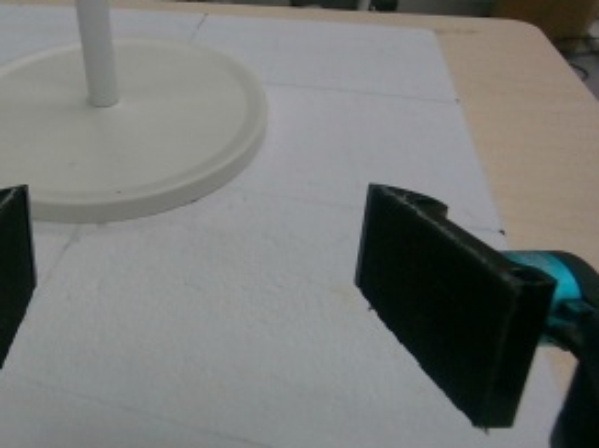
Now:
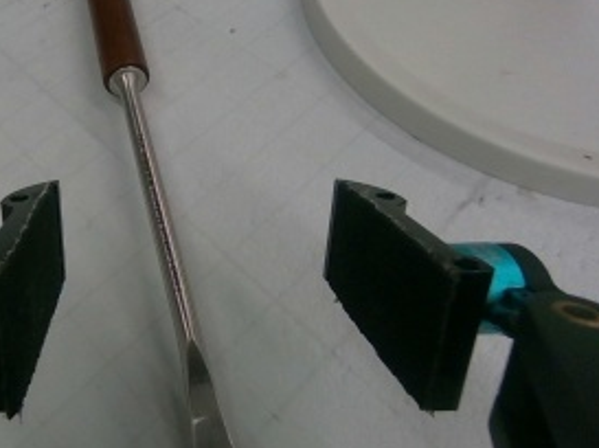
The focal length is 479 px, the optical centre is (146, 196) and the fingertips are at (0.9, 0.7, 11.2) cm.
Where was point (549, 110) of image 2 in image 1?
[97, 175]
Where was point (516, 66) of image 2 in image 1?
[77, 158]
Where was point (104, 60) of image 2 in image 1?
out of view
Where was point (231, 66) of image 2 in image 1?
out of view
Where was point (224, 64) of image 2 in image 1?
out of view
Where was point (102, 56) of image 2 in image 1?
out of view
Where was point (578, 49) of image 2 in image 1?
[108, 139]
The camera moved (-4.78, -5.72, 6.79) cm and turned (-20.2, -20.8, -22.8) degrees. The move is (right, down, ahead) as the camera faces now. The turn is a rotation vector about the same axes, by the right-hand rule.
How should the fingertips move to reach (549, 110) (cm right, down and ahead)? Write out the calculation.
In image 1: (97, 175)
Lens distortion: small
With the camera's turn undone = (97, 175) rotated by (20.2, 20.8, 22.8) degrees = (325, 12)
Shift in x = 325 − 549 = -224 px
Pixels from centre = 325 − 146 = 179 px
Depth = (focal length × move right − pixels from centre × move ahead) ÷ shift = (479 × (-4.78) − 179 × 6.79) ÷ (-224) = (-2289.62 − 1215.41) ÷ (-224) = -3505.03 ÷ (-224) = 15.6 cm
Right of the camera ≈ 13.3 cm
Down from the camera ≈ -2.9 cm
From the fingertips = (right, down, depth) − fingertips = (13.3, -2.9, 15.6) − (0.9, 0.7, 11.2) = (12.4, -3.6, 4.4) cm
Would the fingertips close on that exact spot? no
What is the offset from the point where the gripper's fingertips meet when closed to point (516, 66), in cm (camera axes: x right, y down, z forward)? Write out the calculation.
In image 1: (77, 158)
Lens distortion: small
With the camera's turn undone = (77, 158) rotated by (20.2, 20.8, 22.8) degrees = (312, -15)
Shift in x = 312 − 516 = -204 px
Pixels from centre = 312 − 146 = 166 px
Depth = (focal length × move right − pixels from centre × move ahead) ÷ shift = (479 × (-4.78) − 166 × 6.79) ÷ (-204) = (-2289.62 − 1127.14) ÷ (-204) = -3416.76 ÷ (-204) = 16.7 cm
Right of the camera = (x − centre x) × depth ÷ focal length = (516 − 146) × 16.7 ÷ 479 = 12.9 cm
Down from the camera = (y − centre y) × depth ÷ focal length = (66 − 196) × 16.7 ÷ 479 = -4.5 cm
From the fingertips = (right, down, depth) − fingertips = (12.9, -4.5, 16.7) − (0.9, 0.7, 11.2) = (12.0, -5.2, 5.5) cm
Would the fingertips close on that exact spot? no
